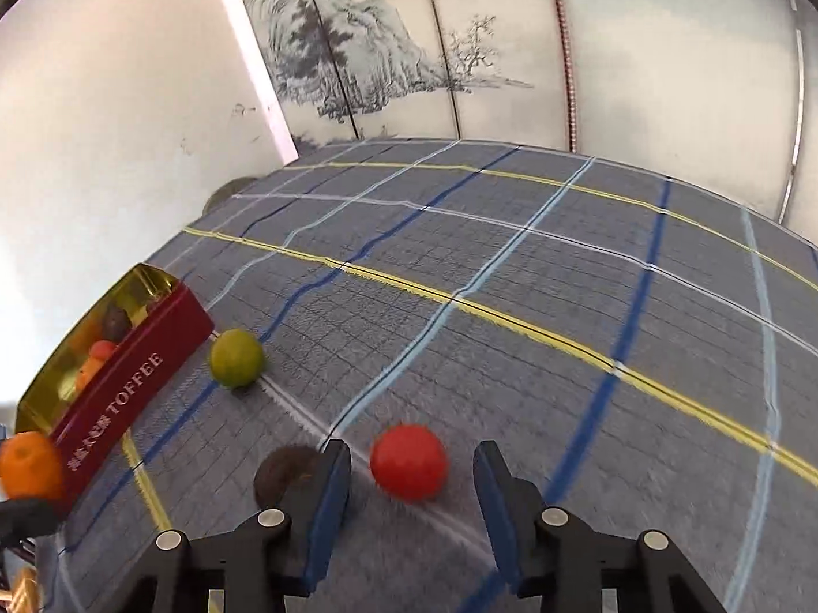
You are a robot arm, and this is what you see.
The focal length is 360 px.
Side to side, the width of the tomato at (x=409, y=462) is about 0.033 meters.
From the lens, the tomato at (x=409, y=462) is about 0.128 meters away.
